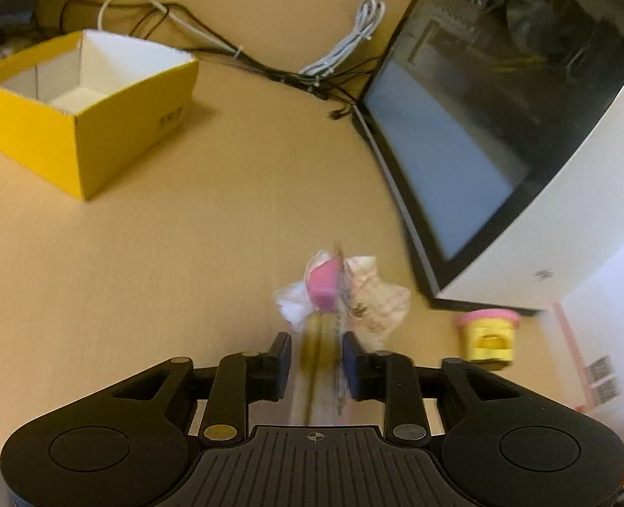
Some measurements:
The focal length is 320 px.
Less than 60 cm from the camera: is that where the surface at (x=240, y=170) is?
Yes.
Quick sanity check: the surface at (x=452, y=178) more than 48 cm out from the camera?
No.
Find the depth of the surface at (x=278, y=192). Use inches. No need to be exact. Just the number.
10
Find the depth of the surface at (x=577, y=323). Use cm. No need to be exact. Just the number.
25
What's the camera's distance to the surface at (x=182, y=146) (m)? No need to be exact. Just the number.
0.25
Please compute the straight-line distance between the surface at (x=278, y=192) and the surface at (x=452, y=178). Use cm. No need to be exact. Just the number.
14
